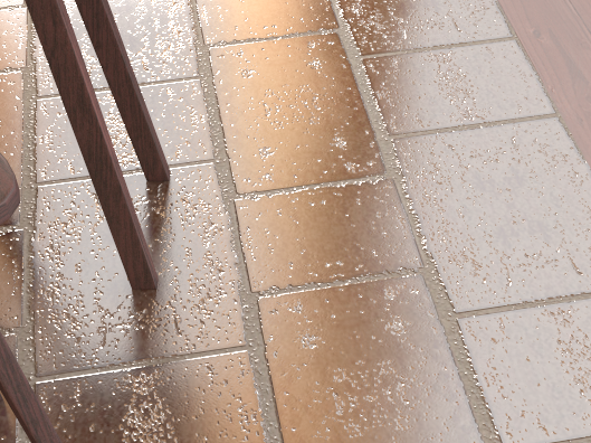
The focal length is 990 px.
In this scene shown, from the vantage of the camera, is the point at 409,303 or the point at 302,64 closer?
the point at 409,303

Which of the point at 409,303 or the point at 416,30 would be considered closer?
the point at 409,303

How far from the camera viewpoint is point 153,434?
180cm

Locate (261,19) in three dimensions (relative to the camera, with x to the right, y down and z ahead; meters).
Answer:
(-0.09, -0.54, 2.62)

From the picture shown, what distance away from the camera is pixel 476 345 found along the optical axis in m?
1.93

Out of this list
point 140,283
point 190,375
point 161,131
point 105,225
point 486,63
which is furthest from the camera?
point 486,63

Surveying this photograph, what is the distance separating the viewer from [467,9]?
2.64 metres

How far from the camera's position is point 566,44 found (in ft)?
8.32

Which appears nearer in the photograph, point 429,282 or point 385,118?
point 429,282

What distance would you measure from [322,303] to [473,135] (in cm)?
60

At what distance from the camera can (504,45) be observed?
2536 mm

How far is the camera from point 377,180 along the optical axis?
2.22 metres

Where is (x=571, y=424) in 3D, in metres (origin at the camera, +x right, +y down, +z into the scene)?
(0.49, 0.36, 1.81)

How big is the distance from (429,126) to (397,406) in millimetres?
757

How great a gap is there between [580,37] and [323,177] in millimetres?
836

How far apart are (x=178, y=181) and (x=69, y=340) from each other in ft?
1.52

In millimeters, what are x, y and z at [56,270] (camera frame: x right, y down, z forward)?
(-497, 101, 2055)

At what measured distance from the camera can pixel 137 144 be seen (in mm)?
2125

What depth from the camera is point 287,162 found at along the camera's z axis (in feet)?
7.41

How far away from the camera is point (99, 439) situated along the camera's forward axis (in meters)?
1.80

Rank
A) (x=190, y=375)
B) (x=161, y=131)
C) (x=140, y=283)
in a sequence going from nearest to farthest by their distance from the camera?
(x=190, y=375) → (x=140, y=283) → (x=161, y=131)

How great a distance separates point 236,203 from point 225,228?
0.08m

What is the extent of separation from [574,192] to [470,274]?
0.34m
